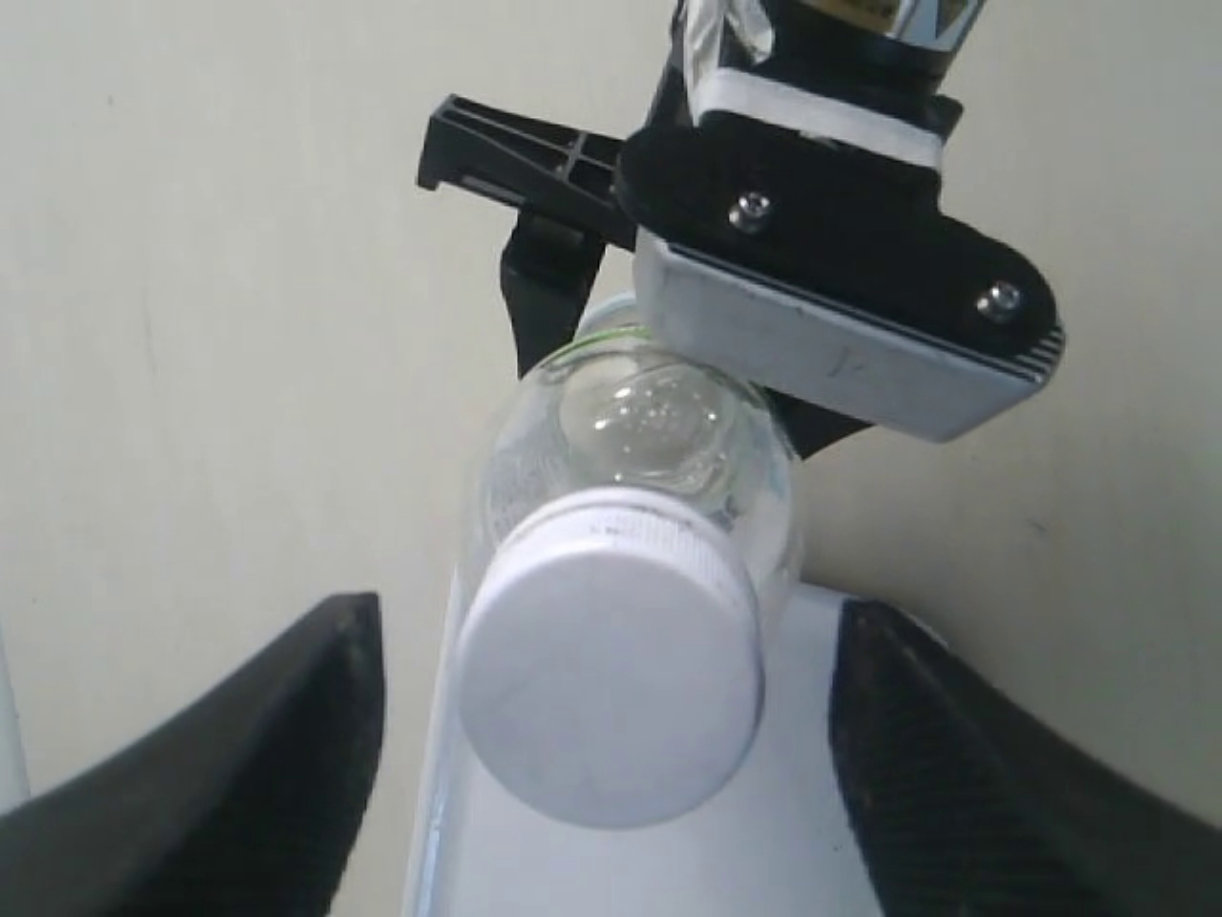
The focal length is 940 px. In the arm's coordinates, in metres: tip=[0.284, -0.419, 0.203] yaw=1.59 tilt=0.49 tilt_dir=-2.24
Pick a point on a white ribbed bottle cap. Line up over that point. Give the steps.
White ribbed bottle cap: at (613, 679)
Where the gripper would land: (620, 667)
Offset right in the picture ~ 0.003 m
Offset up in the picture ~ 0.002 m
Picture right, in the arm's axes = (cos(yaw), sin(yaw)) = (cos(1.59), sin(1.59)) = (-0.019, 1.000)
Picture up, in the arm's axes = (-sin(yaw), cos(yaw)) = (-1.000, -0.019)
Move = offset right * picture right + offset up * picture up = 0.003 * (-0.019, 1.000) + 0.002 * (-1.000, -0.019) = (-0.002, 0.003) m
New position = tip + move = (0.284, -0.419) + (-0.002, 0.003) = (0.282, -0.416) m
Distance to move = sqrt((-0.002)**2 + 0.003**2) = 0.004 m
Lined up before moving (within 0.02 m)? 0.004 < 0.02, so yes
